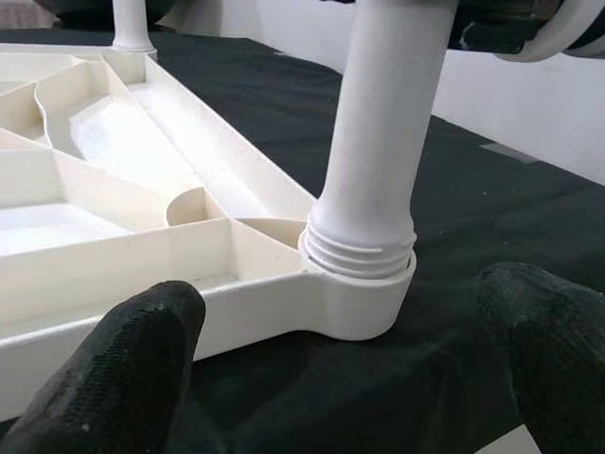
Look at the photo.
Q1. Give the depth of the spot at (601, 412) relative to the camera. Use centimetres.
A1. approximately 6.1 centimetres

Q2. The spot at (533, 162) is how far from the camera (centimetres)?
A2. approximately 48.8 centimetres

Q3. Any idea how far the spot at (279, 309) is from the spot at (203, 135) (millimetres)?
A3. approximately 224 millimetres

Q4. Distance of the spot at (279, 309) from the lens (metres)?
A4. approximately 0.201 metres

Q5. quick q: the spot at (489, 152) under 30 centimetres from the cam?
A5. no

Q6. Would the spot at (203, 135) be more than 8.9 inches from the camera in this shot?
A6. yes

